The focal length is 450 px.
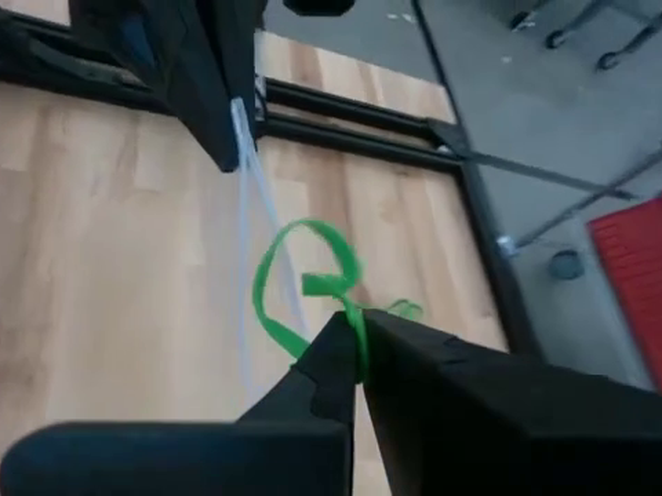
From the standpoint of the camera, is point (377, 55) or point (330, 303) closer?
point (330, 303)

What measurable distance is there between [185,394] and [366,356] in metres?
0.30

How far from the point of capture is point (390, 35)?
7.463ft

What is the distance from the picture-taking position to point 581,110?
2787mm

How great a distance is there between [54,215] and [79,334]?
106 mm

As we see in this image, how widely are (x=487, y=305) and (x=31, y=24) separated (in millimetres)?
564

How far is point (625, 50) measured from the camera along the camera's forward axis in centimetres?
339.1

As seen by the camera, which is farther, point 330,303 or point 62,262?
point 330,303

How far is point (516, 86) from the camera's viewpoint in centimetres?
258.2

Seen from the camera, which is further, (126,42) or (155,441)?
(126,42)

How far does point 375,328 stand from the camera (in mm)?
92

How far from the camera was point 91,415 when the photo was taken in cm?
30.5

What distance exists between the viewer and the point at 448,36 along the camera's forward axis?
8.265 ft

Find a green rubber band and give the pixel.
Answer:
(293, 281)

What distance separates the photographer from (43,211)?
14.08 inches

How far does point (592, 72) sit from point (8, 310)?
3742 millimetres

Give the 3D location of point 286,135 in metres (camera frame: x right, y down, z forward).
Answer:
(-0.052, -0.130, 0.514)

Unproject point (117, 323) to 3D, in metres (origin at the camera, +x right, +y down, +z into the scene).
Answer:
(-0.168, 0.059, 0.343)
